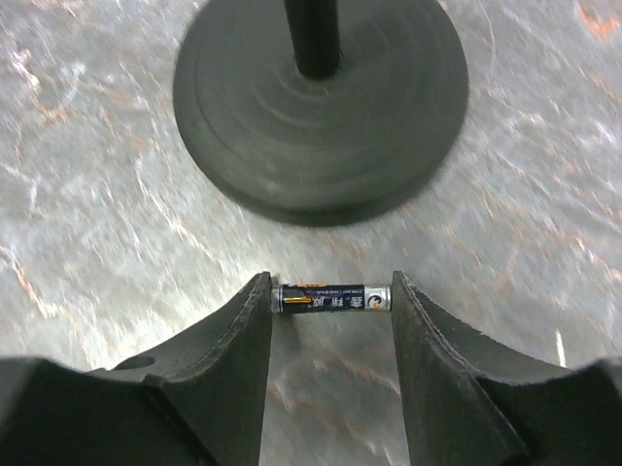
In the comparison between the spot at pixel column 165, row 312 and the spot at pixel column 192, row 406, the closer to the camera is the spot at pixel column 192, row 406.
From where the picture was taken, the spot at pixel column 452, row 222 is about 157 mm away.
In camera coordinates, the spot at pixel column 6, row 353 has a depth of 157 mm.
The straight-line distance between the spot at pixel column 165, row 312 and the spot at pixel column 561, row 118 is 172 mm.
Along the camera's viewing axis, the spot at pixel column 160, row 192 is 167 mm out.
As the crow flies, the spot at pixel column 589, row 38 to the spot at pixel column 192, row 406 is 205 mm.
The camera sees the spot at pixel column 589, row 38 at a depth of 171 mm.
